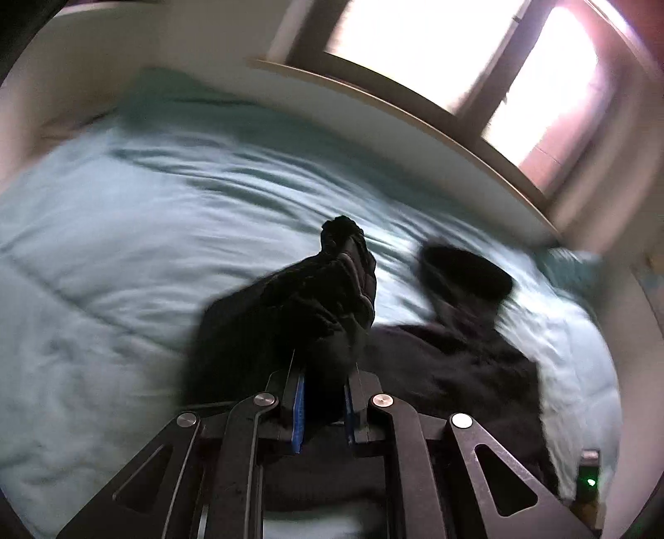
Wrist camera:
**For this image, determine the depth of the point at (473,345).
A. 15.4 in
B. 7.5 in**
A. 15.4 in

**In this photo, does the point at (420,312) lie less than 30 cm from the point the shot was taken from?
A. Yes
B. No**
B. No

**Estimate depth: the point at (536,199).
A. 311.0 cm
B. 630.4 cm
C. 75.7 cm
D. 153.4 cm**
C. 75.7 cm

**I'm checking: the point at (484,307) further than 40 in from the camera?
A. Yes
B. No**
B. No

